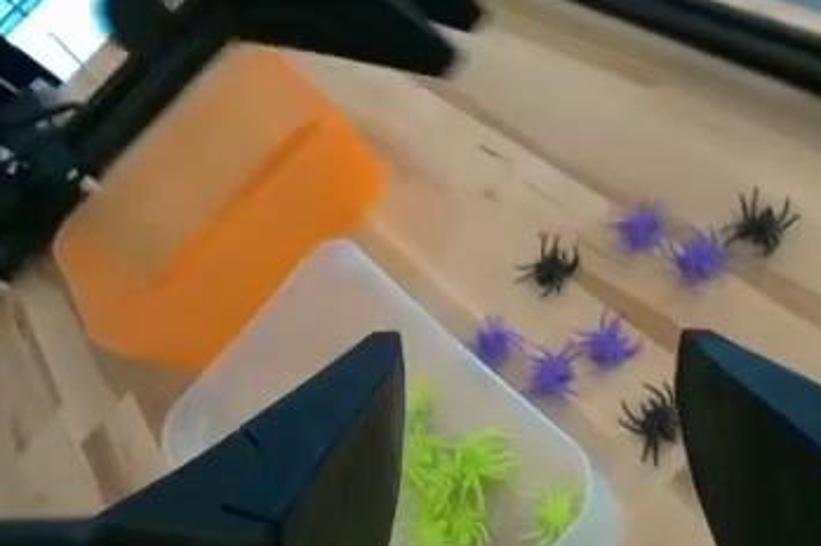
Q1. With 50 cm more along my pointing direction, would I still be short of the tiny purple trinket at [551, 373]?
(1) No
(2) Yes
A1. (1)

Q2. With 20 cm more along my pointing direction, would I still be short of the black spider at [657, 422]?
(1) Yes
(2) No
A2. (2)

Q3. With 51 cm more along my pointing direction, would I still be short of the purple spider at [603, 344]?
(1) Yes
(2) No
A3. (2)

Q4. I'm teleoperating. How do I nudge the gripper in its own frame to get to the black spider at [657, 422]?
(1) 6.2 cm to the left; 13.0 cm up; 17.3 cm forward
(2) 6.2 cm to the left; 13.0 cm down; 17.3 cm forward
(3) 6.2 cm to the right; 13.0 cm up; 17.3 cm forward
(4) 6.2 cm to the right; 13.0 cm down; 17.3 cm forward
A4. (4)

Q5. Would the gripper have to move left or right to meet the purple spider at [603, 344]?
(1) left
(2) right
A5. (2)

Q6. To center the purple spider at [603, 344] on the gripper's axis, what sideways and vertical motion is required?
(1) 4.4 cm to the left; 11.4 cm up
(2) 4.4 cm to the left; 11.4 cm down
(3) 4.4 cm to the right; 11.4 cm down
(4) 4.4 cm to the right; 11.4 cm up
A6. (3)

